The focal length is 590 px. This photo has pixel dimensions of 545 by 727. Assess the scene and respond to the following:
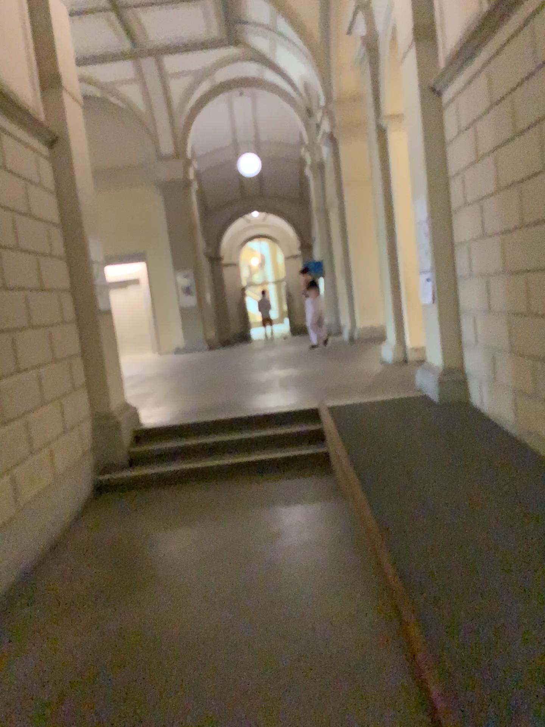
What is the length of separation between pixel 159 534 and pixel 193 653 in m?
1.49

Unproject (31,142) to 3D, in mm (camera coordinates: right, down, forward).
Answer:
(-1814, -1641, 4441)

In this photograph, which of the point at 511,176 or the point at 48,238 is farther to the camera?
the point at 48,238

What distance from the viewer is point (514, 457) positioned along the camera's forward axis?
394 cm

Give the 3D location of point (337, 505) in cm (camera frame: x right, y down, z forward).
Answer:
(45, 100, 412)

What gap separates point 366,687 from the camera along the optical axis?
2.22m

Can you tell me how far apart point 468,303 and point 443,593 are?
9.18 ft

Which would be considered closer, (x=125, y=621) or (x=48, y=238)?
(x=125, y=621)

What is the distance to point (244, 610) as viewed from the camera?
2.87m

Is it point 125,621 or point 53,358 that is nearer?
point 125,621

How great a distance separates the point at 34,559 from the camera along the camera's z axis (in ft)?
12.2

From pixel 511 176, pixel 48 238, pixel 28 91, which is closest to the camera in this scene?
pixel 511 176

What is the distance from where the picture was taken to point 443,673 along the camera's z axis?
2152 mm

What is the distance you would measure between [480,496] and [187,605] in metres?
1.76

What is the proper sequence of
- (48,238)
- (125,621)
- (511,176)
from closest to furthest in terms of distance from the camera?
(125,621) → (511,176) → (48,238)

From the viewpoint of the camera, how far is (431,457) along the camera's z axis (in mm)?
4148

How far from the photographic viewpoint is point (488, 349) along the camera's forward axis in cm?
461

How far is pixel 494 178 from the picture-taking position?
408 cm

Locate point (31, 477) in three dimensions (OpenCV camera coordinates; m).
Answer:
(-1.59, 0.76, 3.90)

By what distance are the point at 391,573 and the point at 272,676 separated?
0.75 metres

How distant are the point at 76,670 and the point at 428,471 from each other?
2.39 metres

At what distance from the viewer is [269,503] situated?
434cm

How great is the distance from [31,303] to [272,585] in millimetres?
2630
